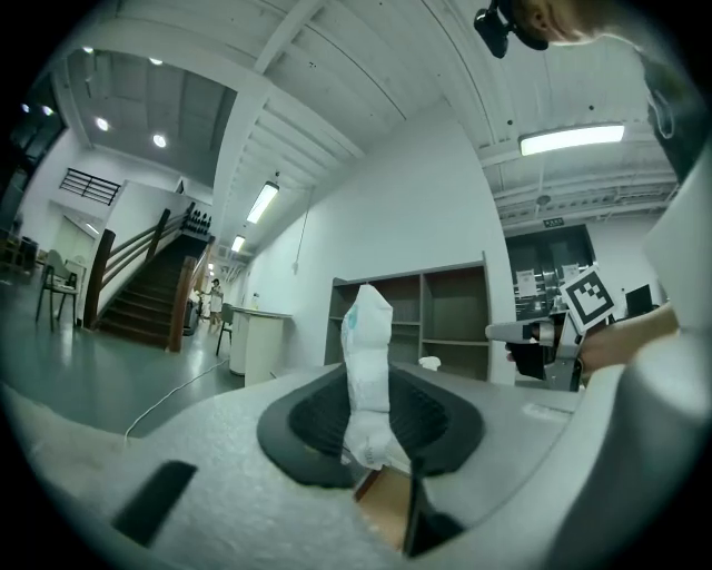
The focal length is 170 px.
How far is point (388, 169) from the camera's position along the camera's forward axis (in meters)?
1.19

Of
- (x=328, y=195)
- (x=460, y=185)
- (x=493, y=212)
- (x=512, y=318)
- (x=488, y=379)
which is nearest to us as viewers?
(x=488, y=379)

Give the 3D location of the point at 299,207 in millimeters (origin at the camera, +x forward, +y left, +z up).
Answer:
(2387, 918, 1173)

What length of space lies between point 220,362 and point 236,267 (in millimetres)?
3900

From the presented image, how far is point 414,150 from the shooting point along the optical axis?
105.1cm

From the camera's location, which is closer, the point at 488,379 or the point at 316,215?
the point at 488,379

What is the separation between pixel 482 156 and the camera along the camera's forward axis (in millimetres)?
1297

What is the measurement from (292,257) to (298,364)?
1.30 m

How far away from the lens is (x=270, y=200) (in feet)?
6.58

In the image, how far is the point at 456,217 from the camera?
2.474ft

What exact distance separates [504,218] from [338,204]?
9.247 feet

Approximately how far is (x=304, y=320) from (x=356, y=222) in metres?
1.01

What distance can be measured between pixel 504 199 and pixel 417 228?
2087 mm

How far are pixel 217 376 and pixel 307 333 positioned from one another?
107.4 centimetres

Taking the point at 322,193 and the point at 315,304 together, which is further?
the point at 322,193

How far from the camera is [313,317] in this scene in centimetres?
143.0

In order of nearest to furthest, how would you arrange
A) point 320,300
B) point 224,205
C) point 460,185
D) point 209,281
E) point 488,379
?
point 488,379
point 460,185
point 320,300
point 224,205
point 209,281

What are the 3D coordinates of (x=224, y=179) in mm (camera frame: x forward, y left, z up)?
(1737, 1876, 1442)

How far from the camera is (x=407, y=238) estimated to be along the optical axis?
94.1 centimetres

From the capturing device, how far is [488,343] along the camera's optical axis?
1.479 feet

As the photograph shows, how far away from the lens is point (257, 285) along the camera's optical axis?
3.09 m

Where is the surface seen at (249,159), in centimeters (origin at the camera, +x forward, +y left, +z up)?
(167.6, 143.7, 162.6)

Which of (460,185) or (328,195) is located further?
(328,195)
